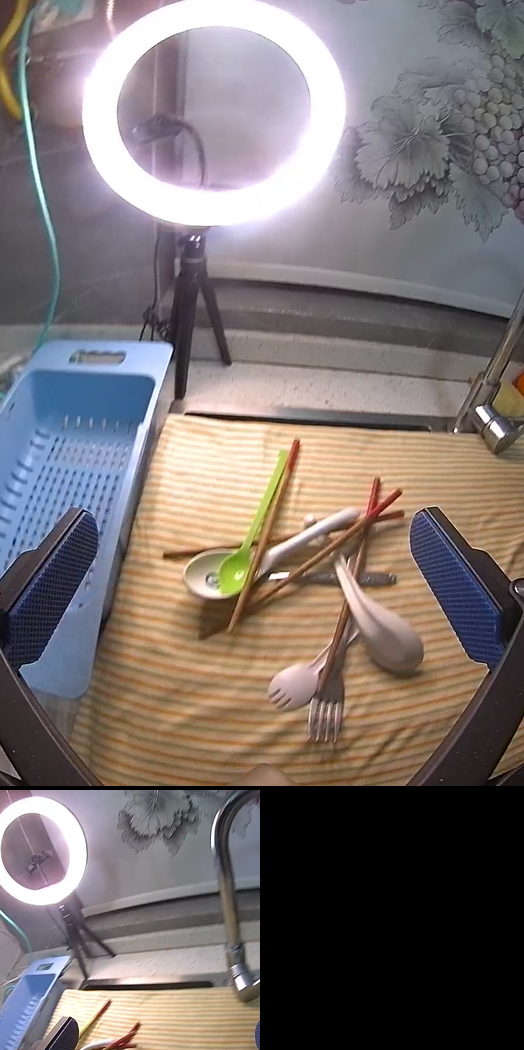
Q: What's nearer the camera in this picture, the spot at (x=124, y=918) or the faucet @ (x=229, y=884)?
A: faucet @ (x=229, y=884)
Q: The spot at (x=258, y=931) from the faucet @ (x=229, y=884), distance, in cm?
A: 24
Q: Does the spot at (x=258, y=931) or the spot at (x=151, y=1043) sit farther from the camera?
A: spot at (x=258, y=931)
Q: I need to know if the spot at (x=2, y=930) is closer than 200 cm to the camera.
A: Yes.
